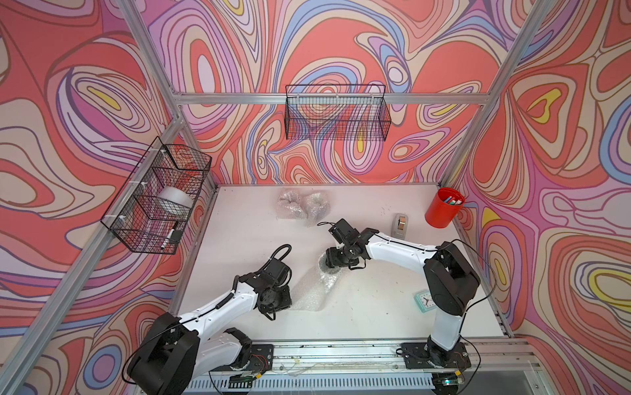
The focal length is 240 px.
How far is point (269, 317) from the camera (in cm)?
68.8
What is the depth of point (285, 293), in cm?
77.2
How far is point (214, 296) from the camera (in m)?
0.537
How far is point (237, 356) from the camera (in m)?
0.631
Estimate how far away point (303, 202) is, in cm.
105.1
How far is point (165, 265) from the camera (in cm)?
88.3
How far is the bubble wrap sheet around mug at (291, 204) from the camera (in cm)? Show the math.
Physical size ≈ 12.9 cm
Opposite edges: (276, 204), (306, 204)
Size in the image = 306 - 276 = 30 px
Distance = focal length × physical size / size in the image = 240 × 12.9 / 30 = 103.2 cm
